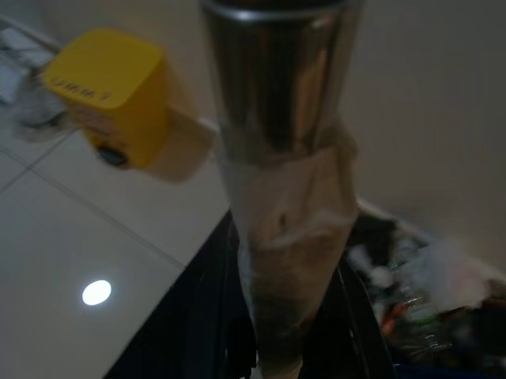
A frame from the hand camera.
Input: How wide must the gripper open to fit around the yellow bin at (x=118, y=121)? Use centimeters. Roughly is fine. Leave out the unit.
Output: 27
Input: Give me the range from the camera to the yellow bin at (x=118, y=121). Use centimeters. Roughly is fine. Leave out the unit.
Output: 79
